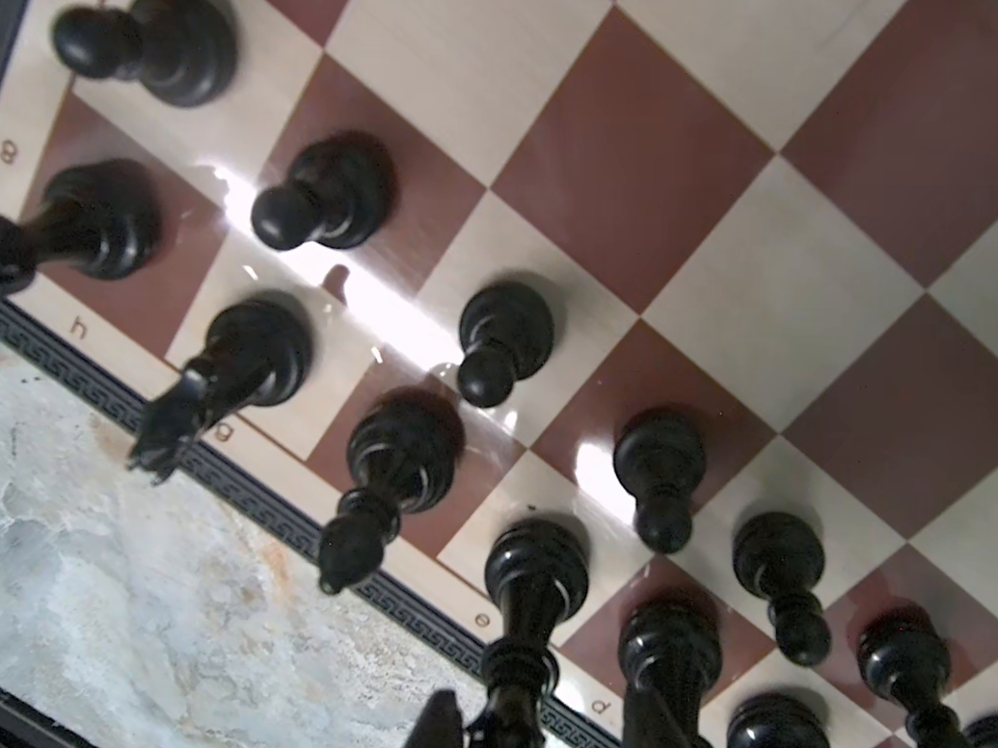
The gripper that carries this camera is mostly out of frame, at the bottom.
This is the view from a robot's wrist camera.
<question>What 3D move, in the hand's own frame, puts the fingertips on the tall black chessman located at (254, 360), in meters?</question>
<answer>0.045m left, 0.039m up and 0.032m forward</answer>
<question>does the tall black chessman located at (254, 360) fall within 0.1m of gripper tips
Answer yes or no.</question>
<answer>Yes</answer>
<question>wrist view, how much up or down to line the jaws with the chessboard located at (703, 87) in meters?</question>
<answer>0.077m up</answer>
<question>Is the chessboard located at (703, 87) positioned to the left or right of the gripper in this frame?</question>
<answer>Right</answer>
